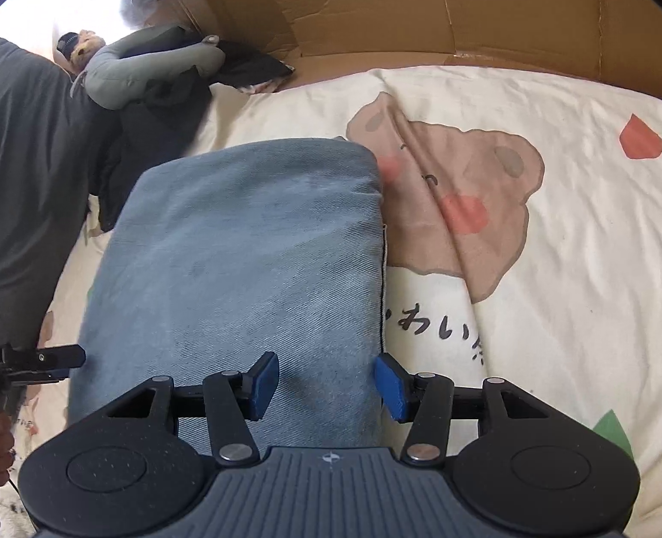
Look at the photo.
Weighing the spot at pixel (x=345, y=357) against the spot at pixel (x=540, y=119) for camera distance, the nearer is the spot at pixel (x=345, y=357).
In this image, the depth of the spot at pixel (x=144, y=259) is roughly 23 cm.
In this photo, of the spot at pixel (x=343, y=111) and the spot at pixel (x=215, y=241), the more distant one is the spot at pixel (x=343, y=111).
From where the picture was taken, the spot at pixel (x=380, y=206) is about 21 cm away.
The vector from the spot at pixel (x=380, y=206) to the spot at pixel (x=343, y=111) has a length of 17 cm.
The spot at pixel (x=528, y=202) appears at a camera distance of 20 cm.
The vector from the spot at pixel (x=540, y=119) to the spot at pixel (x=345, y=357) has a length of 27 cm.
